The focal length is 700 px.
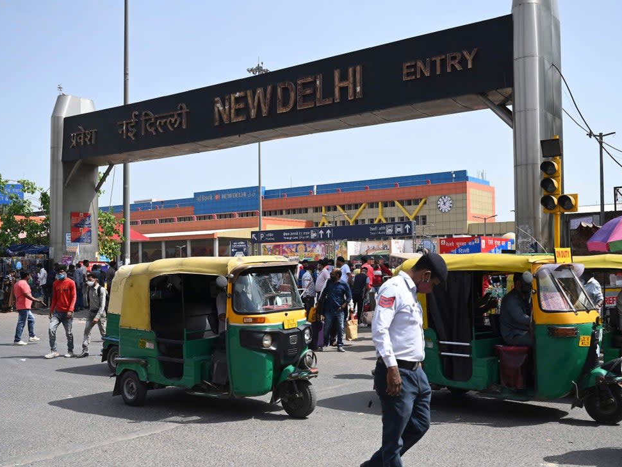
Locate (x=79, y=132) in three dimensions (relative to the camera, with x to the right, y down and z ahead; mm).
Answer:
(-8417, -3662, 25483)

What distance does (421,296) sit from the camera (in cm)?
903

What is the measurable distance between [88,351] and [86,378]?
3.43 m

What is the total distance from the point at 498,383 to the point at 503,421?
0.51 metres

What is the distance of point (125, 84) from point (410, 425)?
74.8ft

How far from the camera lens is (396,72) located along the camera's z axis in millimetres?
17542

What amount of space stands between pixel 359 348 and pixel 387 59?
7.32m

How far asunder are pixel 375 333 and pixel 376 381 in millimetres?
370

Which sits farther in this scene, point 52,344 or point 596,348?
point 52,344

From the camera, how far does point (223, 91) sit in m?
21.4

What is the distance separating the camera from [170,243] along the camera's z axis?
68944mm

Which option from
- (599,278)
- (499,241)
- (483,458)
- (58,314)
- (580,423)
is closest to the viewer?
(483,458)

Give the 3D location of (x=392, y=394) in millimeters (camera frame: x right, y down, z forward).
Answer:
(571, 1122, 4896)

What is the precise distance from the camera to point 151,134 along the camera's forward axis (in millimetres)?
23183

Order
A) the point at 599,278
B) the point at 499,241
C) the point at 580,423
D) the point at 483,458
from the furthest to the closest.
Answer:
the point at 499,241 → the point at 599,278 → the point at 580,423 → the point at 483,458

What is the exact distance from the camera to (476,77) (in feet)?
52.4

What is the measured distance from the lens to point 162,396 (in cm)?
1014

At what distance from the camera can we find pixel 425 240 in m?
31.4

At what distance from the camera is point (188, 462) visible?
20.9 feet

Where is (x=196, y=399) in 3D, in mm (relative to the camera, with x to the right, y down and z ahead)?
(-1584, 2309, 9758)

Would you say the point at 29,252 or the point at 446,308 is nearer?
the point at 446,308

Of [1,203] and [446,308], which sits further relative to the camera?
[1,203]

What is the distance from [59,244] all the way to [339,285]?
14810mm
